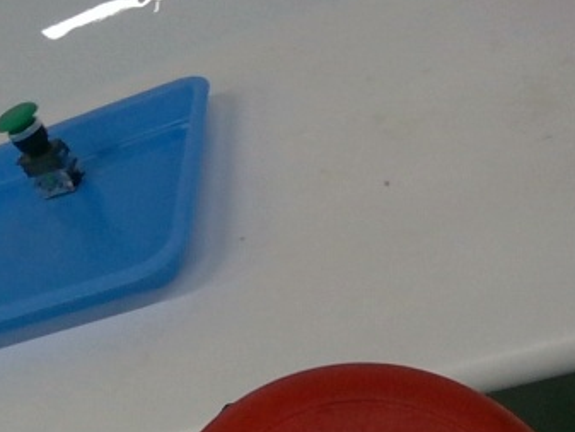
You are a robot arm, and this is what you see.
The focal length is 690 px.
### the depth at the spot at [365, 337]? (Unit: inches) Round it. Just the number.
14

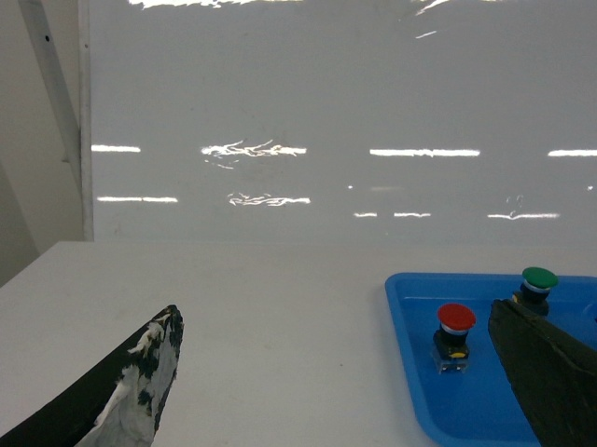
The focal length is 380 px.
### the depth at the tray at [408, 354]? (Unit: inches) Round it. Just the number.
16

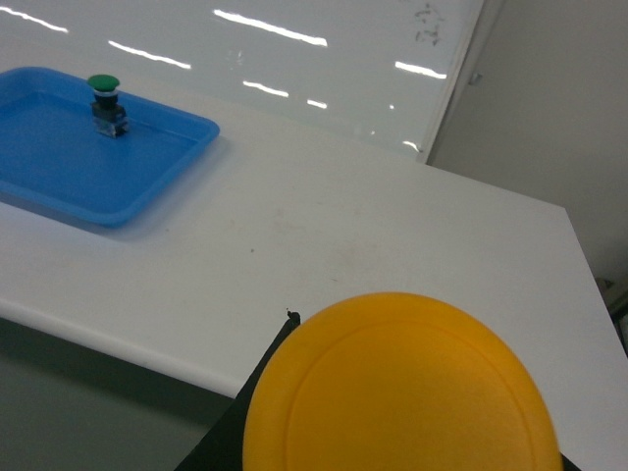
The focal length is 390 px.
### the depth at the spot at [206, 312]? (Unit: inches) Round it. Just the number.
15

